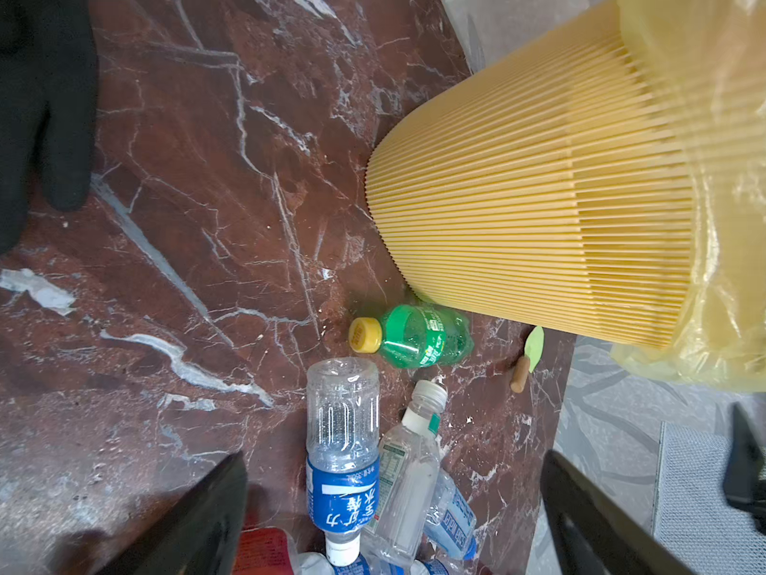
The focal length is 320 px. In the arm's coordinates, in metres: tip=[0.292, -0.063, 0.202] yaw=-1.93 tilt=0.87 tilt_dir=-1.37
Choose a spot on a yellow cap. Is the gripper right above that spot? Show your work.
Yellow cap: pixel (366, 336)
Going straight down, the gripper lands at: (194, 353)
Offset right in the picture ≈ 0.124 m
Offset up in the picture ≈ 0.001 m
Picture right, in the arm's axes = (cos(yaw), sin(yaw)) = (cos(-1.93), sin(-1.93)) = (-0.352, -0.936)
Picture up, in the arm's axes = (-sin(yaw), cos(yaw)) = (0.936, -0.352)
Move = offset right × picture right + offset up × picture up = 0.124 × (-0.352, -0.936) + 0.001 × (0.936, -0.352) = (-0.043, -0.116) m
Goal = tip + move = (0.292, -0.063) + (-0.043, -0.116) = (0.249, -0.179) m
Distance to move = √((-0.043)² + (-0.116)²) = 0.124 m
Lined up (within 0.02 m)? 0.124 ≥ 0.02, so no
